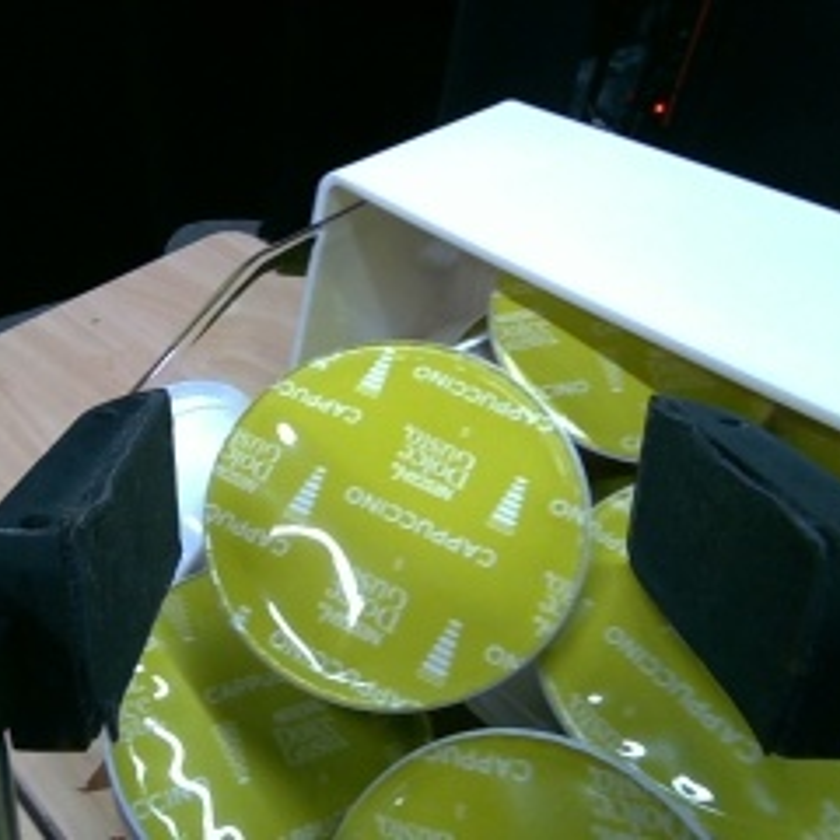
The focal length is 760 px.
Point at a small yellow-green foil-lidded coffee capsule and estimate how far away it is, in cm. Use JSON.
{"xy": [397, 516], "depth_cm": 10.5}
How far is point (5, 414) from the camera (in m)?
0.45
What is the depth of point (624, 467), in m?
0.13
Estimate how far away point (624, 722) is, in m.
0.09
